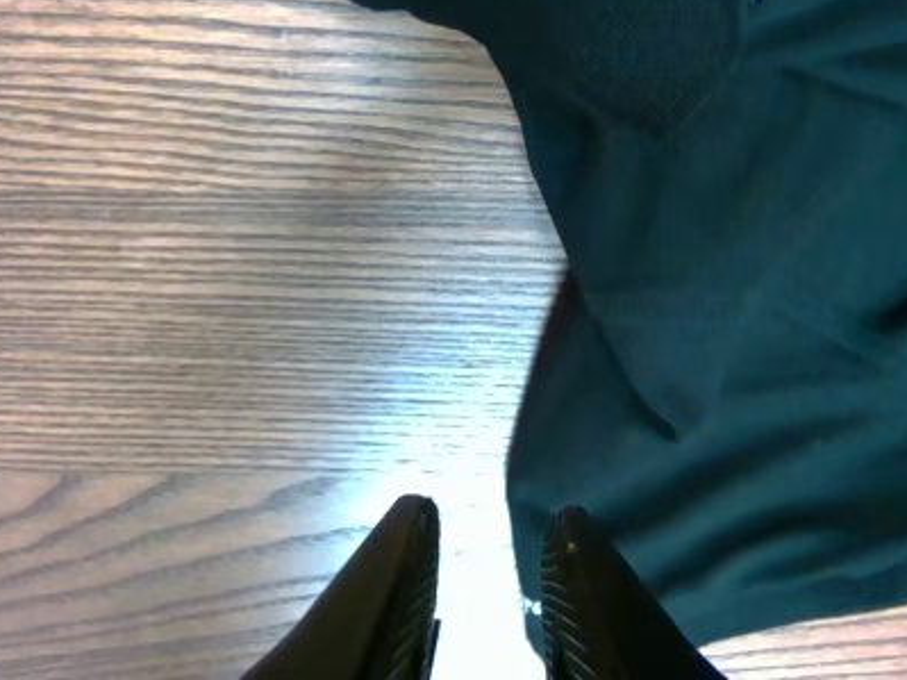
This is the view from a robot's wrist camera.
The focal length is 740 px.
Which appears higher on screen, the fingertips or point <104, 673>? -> The fingertips.
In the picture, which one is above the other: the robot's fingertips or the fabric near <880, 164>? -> The fabric near <880, 164>.
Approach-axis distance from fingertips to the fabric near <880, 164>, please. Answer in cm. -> Approx. 11.8 cm.
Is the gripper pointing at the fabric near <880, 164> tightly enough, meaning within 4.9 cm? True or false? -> False
